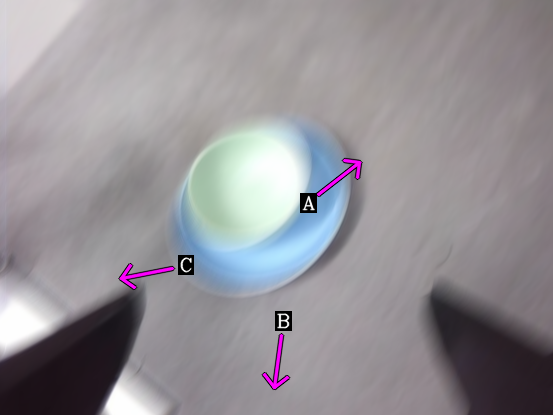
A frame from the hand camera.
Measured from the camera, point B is 36 centimetres away.
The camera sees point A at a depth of 44 centimetres.
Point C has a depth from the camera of 46 centimetres.
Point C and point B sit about 22 centimetres from each other.
